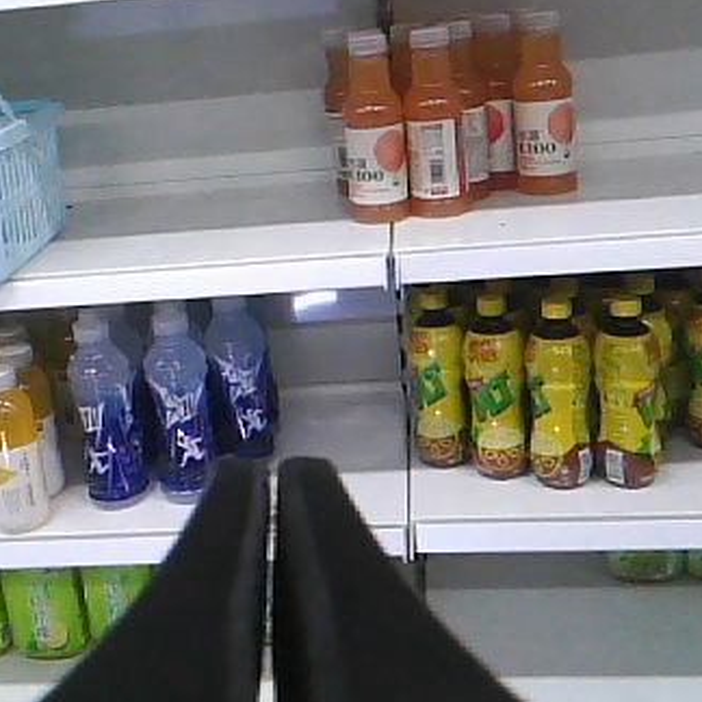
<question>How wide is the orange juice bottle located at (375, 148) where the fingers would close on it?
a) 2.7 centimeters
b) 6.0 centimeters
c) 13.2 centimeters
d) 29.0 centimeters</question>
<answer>b)</answer>
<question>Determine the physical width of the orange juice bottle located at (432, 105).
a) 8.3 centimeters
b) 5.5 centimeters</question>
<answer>b)</answer>
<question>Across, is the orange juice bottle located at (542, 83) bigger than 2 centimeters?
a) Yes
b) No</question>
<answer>a)</answer>
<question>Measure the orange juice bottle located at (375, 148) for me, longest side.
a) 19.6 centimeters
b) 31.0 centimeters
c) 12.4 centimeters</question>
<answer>a)</answer>
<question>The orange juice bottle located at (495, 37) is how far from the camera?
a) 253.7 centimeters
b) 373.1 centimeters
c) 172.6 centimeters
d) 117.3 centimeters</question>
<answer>d)</answer>
